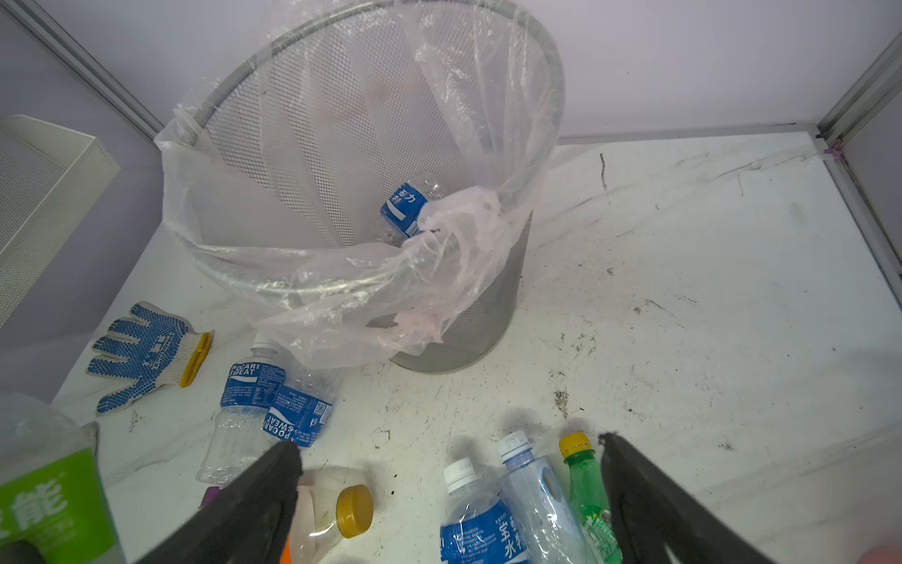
* **hand-frame displacement to the white cap seen at (x=458, y=473):** 1.5cm to the right, 21.7cm down, 13.4cm forward
* **the yellow cap seen at (x=355, y=498) distance along gripper axis:** 12.4cm
* **the green bottle seen at (x=590, y=504) offset from fingertips:** 12.5cm to the right, 19.7cm down, 9.4cm forward
* **wrist-cam end effector alignment to the yellow cap seen at (x=355, y=498):** 8.7cm to the left, 23.8cm down
